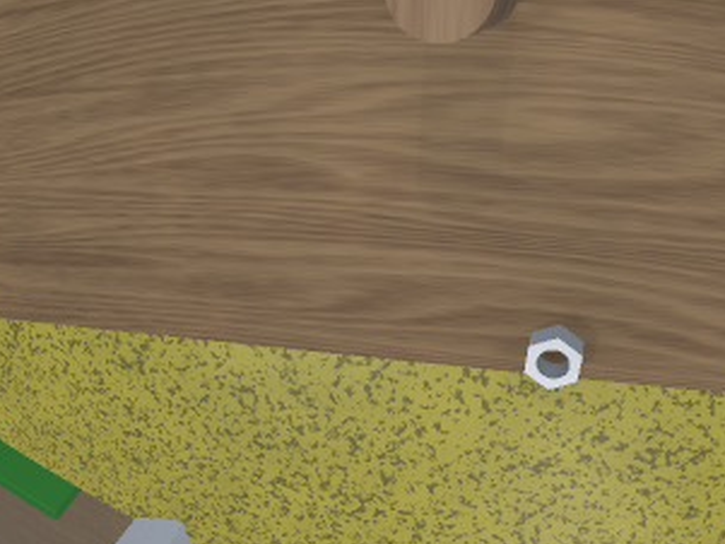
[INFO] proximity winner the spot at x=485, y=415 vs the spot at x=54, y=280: the spot at x=485, y=415
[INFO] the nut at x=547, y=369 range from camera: 229 mm
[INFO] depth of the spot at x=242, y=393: 291 mm
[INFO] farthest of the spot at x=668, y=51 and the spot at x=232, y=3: the spot at x=232, y=3
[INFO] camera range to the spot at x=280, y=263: 254 mm
